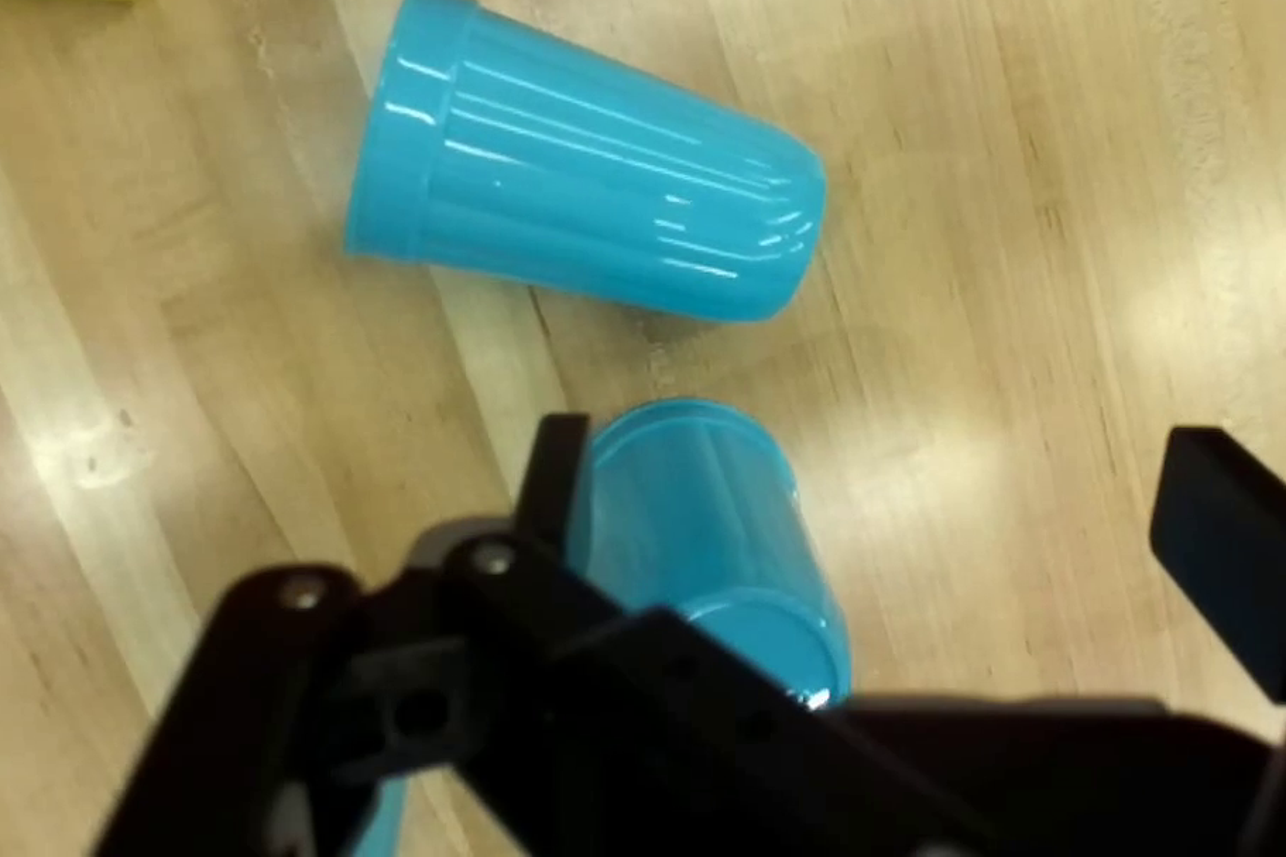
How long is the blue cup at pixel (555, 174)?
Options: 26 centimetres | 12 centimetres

12 centimetres

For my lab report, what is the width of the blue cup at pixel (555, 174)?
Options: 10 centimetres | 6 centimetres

6 centimetres

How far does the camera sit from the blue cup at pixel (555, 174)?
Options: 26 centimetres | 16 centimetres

26 centimetres

